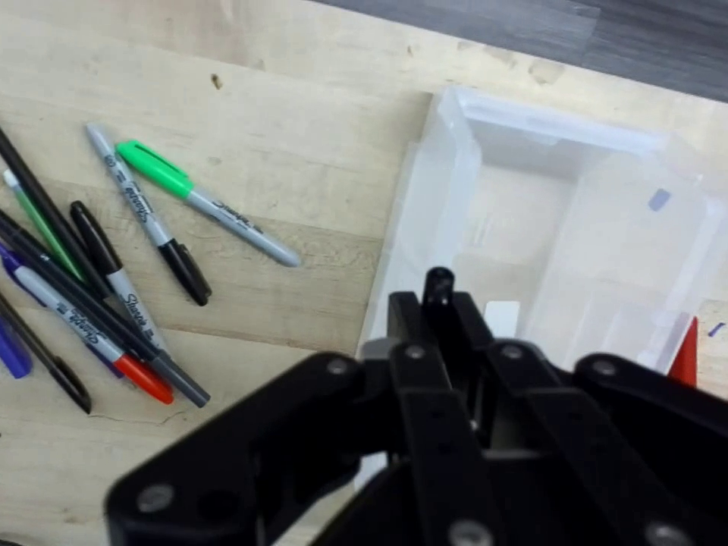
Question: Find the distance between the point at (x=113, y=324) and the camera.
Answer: 14.2 inches.

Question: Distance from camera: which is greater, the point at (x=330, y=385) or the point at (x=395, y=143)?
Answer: The point at (x=395, y=143).

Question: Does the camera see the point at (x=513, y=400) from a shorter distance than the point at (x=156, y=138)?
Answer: Yes.

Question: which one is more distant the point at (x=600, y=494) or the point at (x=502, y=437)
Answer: The point at (x=502, y=437).

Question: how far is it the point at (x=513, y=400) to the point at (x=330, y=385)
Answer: 1.5 inches.

